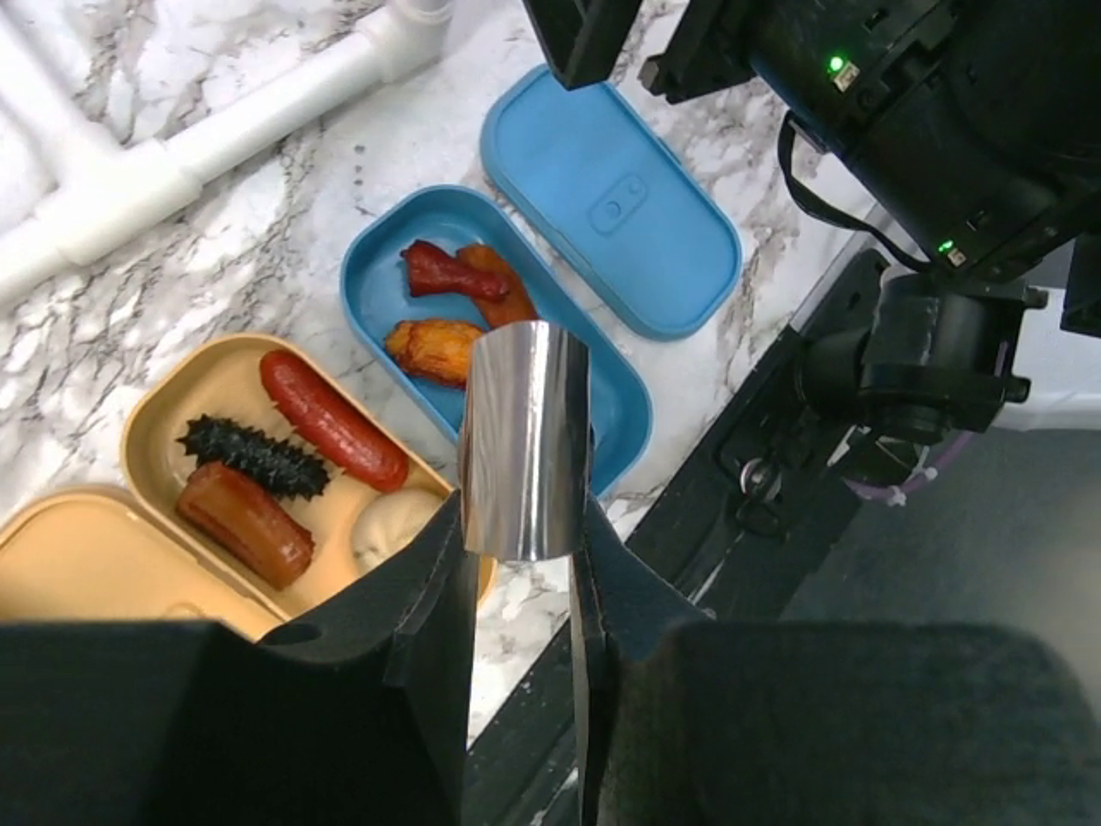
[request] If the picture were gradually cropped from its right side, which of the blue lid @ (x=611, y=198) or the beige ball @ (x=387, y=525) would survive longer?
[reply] the beige ball
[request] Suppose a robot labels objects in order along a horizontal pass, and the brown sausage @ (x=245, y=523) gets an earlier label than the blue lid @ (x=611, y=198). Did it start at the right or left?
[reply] left
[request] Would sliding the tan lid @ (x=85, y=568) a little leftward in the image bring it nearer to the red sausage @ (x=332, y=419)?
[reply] no
